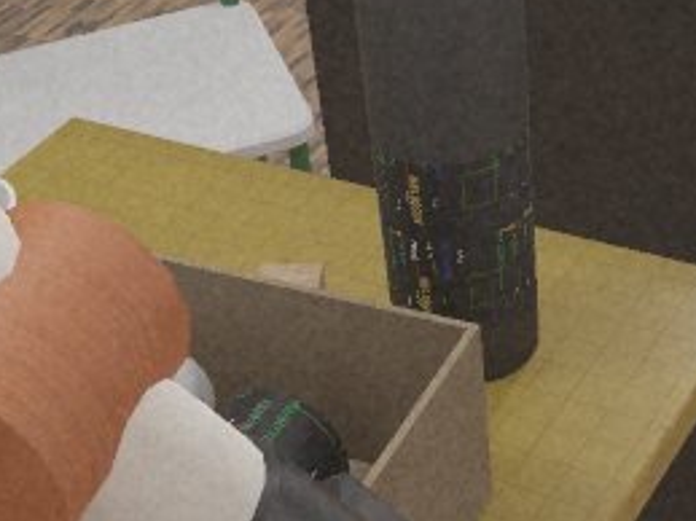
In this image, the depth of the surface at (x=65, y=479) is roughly 0.377m.
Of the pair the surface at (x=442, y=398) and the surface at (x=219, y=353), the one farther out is the surface at (x=219, y=353).
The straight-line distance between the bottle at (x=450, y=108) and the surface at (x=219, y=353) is 0.193m.
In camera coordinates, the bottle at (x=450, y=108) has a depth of 0.802m.
